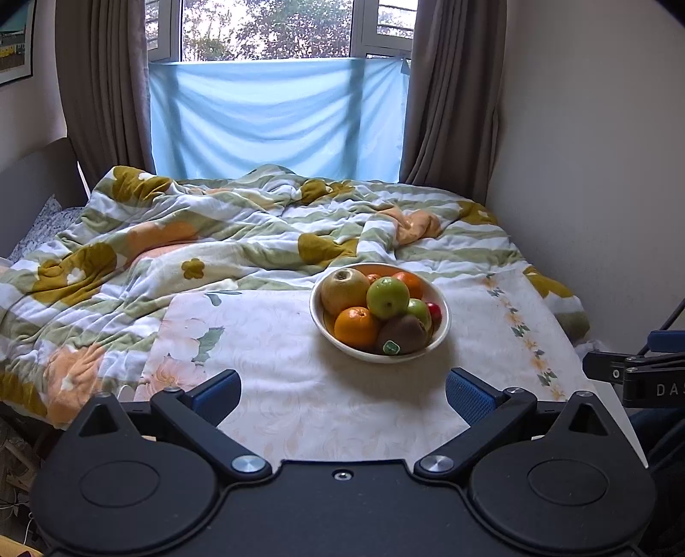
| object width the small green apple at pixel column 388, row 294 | 5.4 cm |
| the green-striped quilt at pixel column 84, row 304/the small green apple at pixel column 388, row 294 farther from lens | the green-striped quilt |
